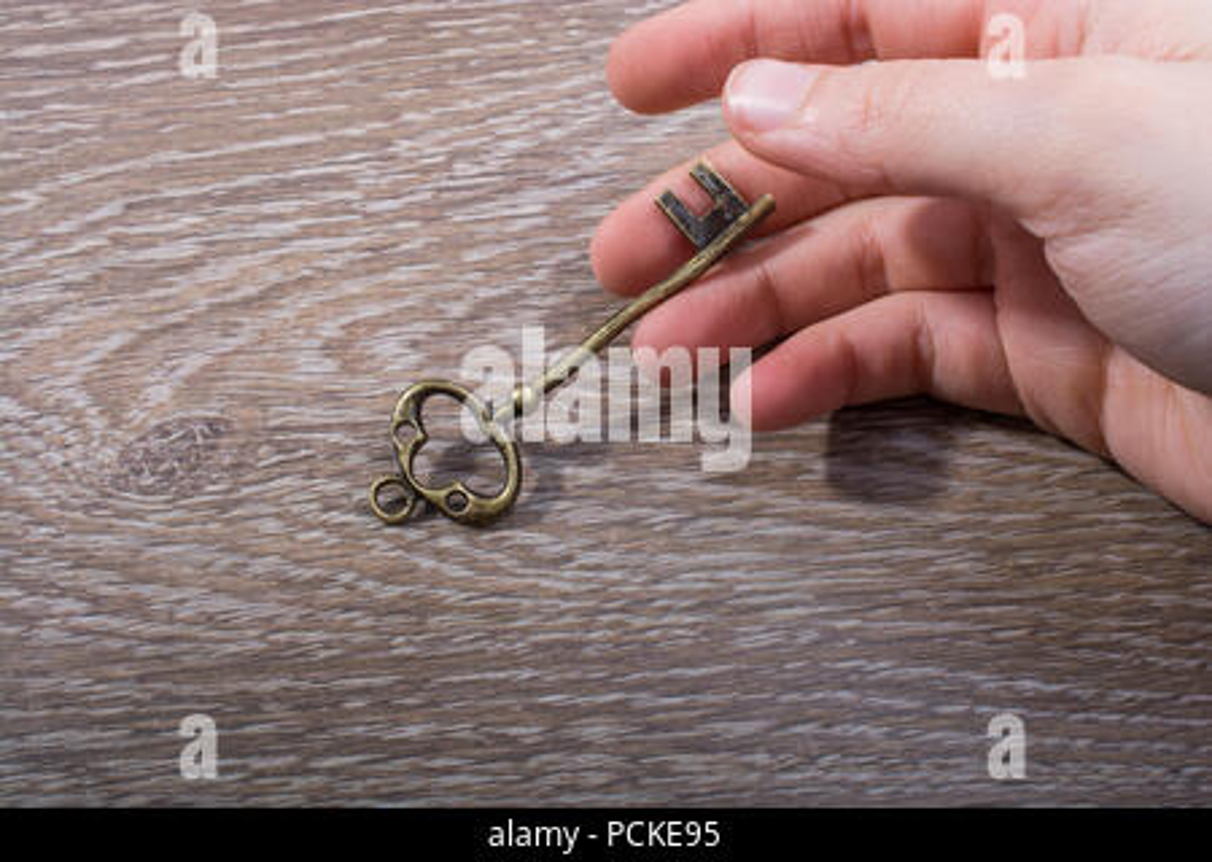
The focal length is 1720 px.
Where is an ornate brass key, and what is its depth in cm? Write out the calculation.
Position in the image: (531, 394)
Endpoints: (381, 518), (768, 195)
Size in the image = √((768 − 381)² + (518 − 195)²) = 504 px
Actual size ≈ 7.4 cm
Distance from the camera = focal length × actual size ÷ size in the image = 1720 × 7.4 ÷ 504 = 25.3 cm
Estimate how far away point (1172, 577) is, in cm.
25.7
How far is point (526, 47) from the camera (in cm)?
27.0
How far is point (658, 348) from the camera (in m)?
0.256
